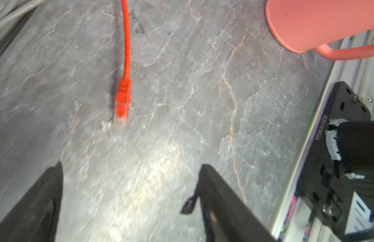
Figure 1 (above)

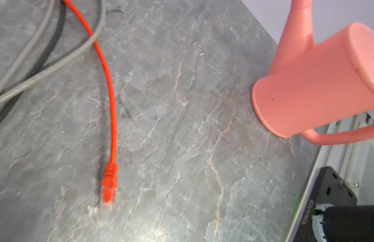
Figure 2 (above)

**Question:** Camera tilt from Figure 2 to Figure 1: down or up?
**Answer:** Down.

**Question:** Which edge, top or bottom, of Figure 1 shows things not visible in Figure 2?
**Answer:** Bottom.

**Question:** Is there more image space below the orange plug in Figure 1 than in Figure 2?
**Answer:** Yes.

